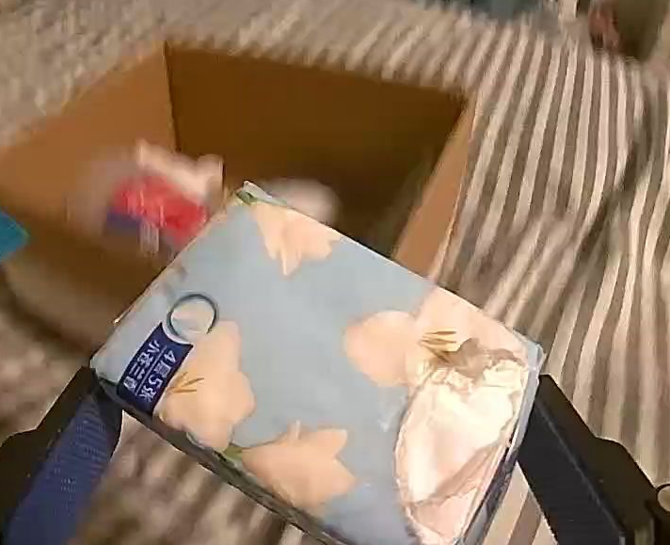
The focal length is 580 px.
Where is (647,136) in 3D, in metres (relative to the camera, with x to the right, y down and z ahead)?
(0.263, -0.109, 0.427)

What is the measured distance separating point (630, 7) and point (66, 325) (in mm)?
2190

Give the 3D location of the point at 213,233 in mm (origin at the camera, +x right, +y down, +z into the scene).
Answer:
(-24, -7, 111)

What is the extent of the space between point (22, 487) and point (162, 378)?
0.032 m

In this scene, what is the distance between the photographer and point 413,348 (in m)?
0.102

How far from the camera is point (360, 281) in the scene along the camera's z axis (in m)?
0.108

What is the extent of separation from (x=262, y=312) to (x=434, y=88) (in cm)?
25.4

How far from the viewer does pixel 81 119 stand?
32.2 centimetres

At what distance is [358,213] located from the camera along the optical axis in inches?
15.56

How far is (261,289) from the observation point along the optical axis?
4.16 inches

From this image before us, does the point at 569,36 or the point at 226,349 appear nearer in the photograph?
the point at 226,349

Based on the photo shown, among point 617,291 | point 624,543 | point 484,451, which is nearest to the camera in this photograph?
point 624,543

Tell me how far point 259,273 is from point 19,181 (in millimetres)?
248

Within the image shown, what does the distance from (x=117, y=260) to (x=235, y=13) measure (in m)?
0.448

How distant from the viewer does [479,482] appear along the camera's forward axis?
0.092m

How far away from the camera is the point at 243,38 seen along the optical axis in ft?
1.748

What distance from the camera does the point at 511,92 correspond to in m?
0.483

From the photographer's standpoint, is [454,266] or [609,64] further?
[609,64]

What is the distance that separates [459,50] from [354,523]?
528 mm

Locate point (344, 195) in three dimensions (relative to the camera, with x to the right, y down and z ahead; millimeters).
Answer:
(7, -53, 396)

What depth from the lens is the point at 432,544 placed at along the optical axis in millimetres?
88

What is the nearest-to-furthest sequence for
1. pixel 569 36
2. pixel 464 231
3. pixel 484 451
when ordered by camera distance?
pixel 484 451, pixel 464 231, pixel 569 36

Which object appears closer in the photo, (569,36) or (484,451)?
(484,451)
